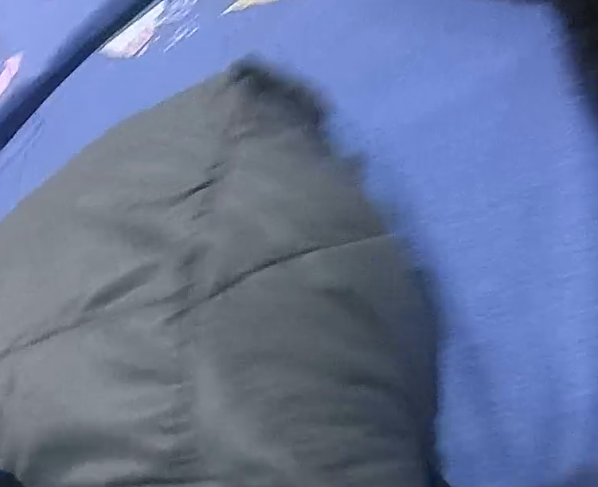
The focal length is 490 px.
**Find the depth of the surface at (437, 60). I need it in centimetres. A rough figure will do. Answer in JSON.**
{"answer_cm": 16}

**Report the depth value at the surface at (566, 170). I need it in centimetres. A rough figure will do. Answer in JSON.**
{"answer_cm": 11}

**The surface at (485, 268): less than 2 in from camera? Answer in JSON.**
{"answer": false}

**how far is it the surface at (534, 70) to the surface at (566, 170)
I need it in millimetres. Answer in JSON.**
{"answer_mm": 42}

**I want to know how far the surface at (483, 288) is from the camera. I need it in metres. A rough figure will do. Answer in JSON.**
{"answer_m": 0.11}

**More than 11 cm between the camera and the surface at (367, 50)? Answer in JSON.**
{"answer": true}

